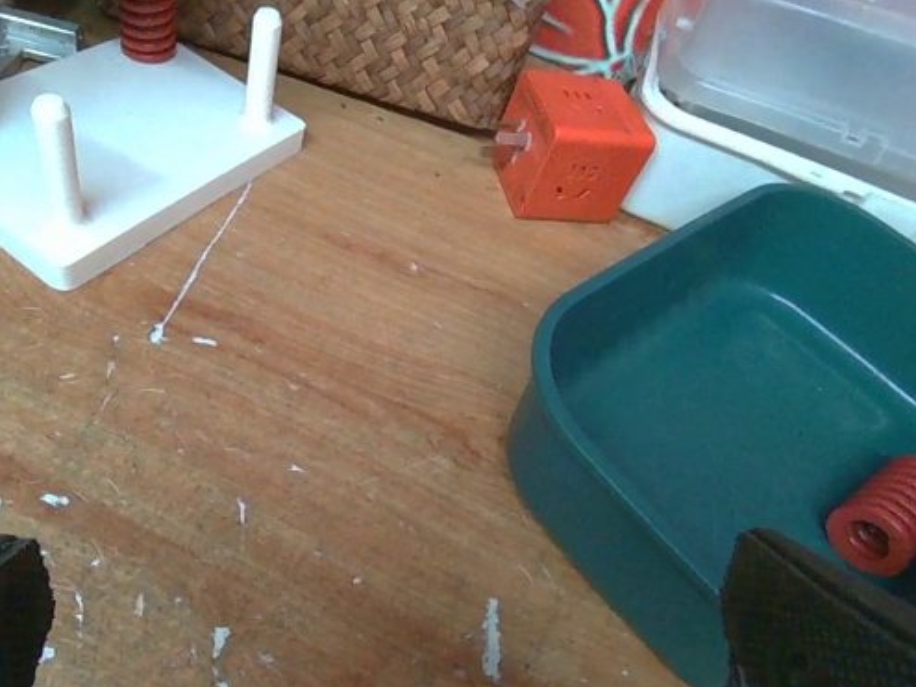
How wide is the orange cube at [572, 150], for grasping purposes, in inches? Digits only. 3.2
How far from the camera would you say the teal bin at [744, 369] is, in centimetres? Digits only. 35.2
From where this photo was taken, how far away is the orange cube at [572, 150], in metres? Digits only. 0.361
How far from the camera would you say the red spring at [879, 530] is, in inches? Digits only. 11.3
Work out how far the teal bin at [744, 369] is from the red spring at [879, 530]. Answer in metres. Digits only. 0.092
